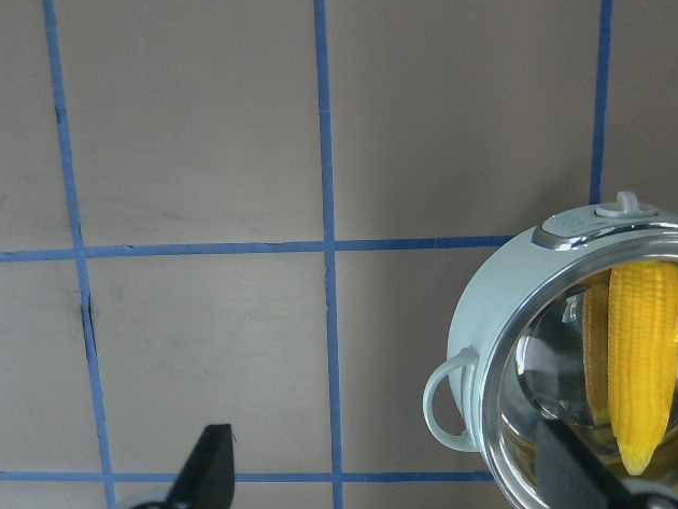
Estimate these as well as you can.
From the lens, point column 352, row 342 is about 19 inches away.
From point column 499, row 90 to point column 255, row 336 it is 13 inches.
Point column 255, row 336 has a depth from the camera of 19 inches.
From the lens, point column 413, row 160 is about 18 inches away.
